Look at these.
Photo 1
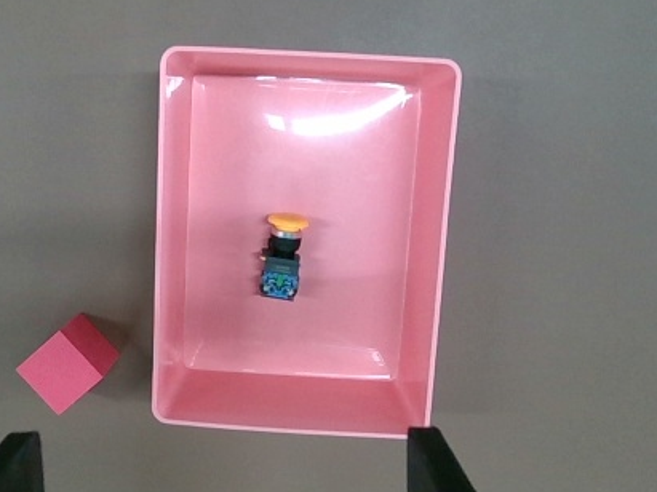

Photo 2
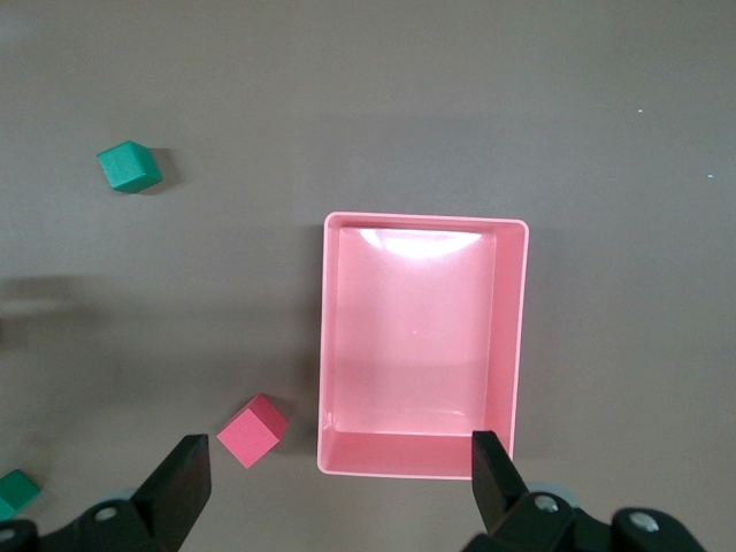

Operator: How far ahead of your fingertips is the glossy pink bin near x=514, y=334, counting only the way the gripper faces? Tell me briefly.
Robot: Roughly 37.6 cm.
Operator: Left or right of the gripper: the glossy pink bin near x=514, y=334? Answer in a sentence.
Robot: For the glossy pink bin near x=514, y=334, it's right.
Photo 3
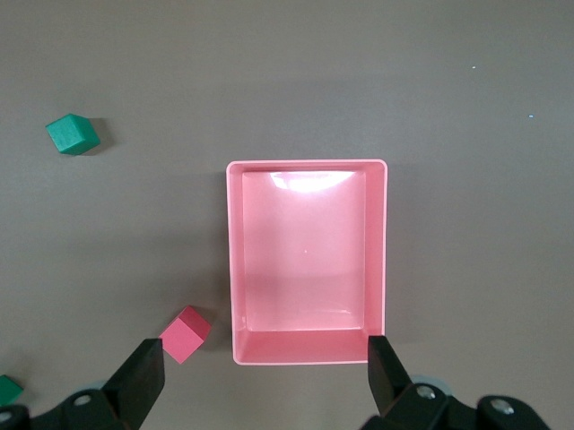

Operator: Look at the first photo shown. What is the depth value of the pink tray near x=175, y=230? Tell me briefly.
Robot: About 56.6 cm.
